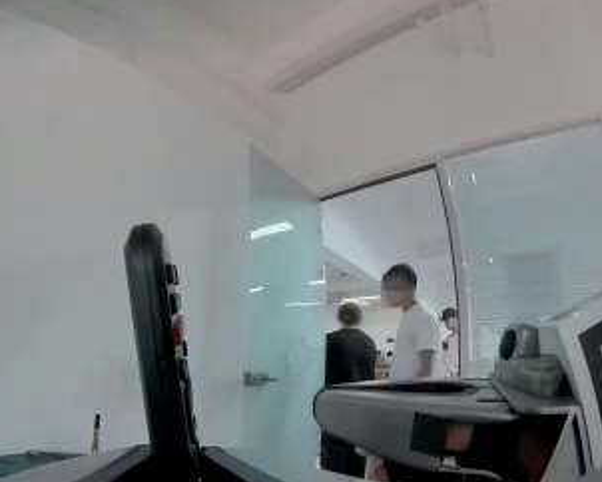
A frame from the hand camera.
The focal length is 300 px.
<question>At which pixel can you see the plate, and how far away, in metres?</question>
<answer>I don't see the plate anywhere in the frame.</answer>
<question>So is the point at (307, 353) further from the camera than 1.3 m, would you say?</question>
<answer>yes</answer>
